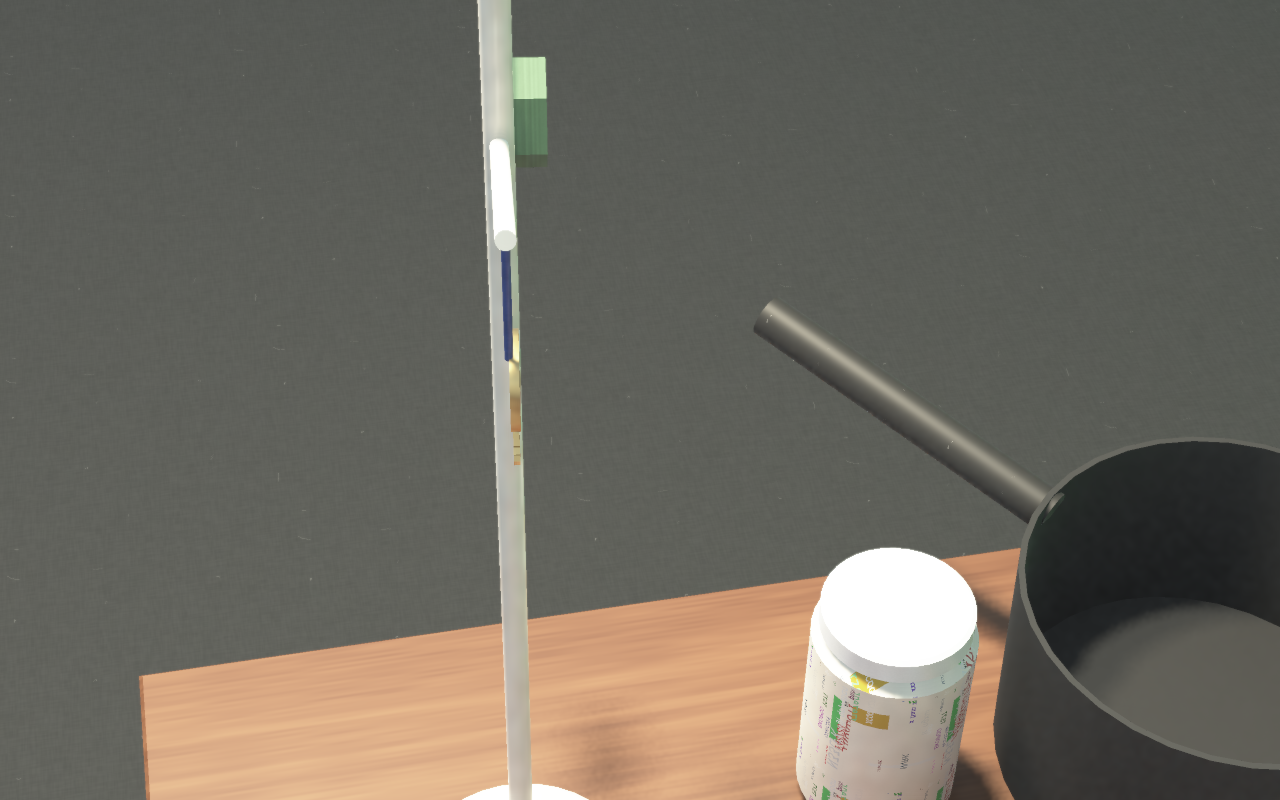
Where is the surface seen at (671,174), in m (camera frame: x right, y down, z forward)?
(0.036, -0.258, 2.573)

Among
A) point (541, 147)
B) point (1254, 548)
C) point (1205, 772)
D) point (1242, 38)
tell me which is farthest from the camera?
point (1242, 38)

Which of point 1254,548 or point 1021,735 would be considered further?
point 1254,548

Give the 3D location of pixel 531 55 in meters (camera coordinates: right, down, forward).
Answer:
(-0.132, -0.419, 2.736)

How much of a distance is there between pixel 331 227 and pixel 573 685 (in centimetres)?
144.5

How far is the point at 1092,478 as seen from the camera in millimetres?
1086

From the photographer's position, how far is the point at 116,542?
215.0 cm

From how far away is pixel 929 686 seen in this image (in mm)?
984

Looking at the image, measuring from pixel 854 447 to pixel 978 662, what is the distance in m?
1.12

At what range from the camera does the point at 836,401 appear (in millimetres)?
2307

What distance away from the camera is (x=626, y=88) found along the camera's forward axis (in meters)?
2.69

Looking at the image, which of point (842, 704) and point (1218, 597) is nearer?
point (842, 704)

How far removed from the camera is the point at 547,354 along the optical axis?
235.1 centimetres

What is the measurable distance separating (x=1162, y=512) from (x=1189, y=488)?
0.064 ft

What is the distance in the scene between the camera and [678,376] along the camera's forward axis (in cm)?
233.0

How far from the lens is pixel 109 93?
104.96 inches

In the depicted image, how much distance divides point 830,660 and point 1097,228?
1610 mm
